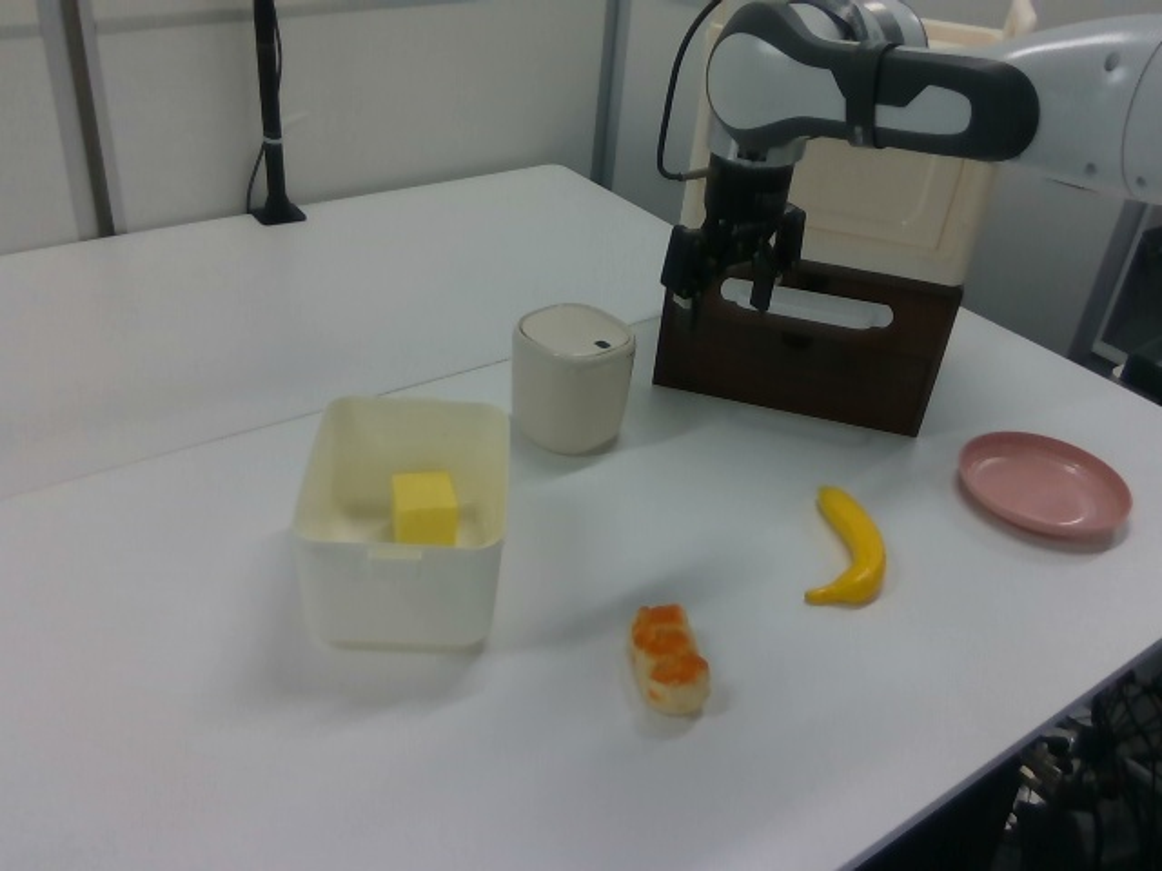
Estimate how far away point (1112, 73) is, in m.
0.65
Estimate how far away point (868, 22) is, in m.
0.81
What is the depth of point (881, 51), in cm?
72.8
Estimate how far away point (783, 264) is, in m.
1.07
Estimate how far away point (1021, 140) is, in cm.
68.1
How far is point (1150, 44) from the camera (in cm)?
64.4
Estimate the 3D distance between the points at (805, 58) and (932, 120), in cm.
10.5
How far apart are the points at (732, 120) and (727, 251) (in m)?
0.20
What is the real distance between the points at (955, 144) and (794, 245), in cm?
35.7
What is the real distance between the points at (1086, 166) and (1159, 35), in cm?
8.0
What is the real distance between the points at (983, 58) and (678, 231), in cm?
35.0
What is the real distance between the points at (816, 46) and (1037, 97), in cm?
15.8
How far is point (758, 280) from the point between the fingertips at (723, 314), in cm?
5.1
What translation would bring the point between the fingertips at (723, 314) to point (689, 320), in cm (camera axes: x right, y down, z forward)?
-3.7, 0.9, -3.4
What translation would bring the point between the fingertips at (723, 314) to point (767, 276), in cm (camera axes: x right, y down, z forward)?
4.2, -3.7, -0.2
